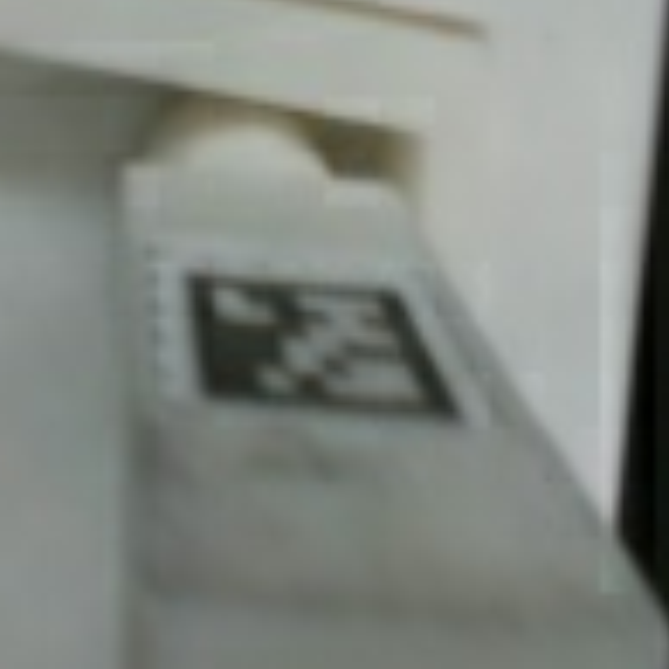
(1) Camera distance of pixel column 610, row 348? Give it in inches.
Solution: Depth: 5.4 in.
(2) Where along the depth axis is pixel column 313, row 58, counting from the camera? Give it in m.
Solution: It's about 0.127 m away.
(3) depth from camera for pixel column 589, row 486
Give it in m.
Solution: Pixel column 589, row 486 sits about 0.140 m away.
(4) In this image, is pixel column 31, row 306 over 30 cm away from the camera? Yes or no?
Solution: no
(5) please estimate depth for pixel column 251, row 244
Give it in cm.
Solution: Around 10.1 cm.
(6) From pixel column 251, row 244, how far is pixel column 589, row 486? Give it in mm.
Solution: approx 57 mm
